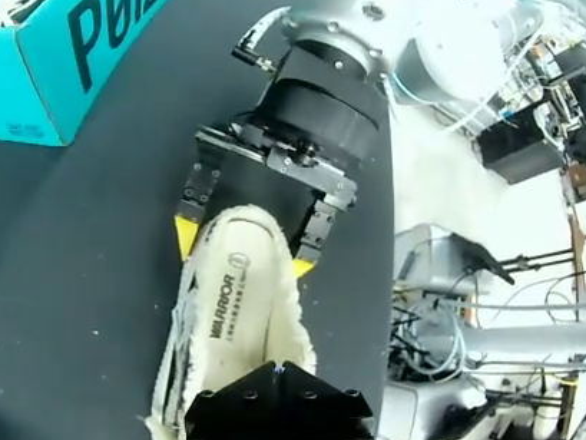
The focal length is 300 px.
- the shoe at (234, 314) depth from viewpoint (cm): 21.2
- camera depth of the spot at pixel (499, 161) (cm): 171.1
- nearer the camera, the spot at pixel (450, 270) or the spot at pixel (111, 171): spot at pixel (111, 171)
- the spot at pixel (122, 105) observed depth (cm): 26.3
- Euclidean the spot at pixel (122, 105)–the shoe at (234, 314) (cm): 23.9
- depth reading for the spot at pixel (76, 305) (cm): 19.9
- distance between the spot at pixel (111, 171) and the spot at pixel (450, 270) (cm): 108.0
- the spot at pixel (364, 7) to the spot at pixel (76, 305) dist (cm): 32.0
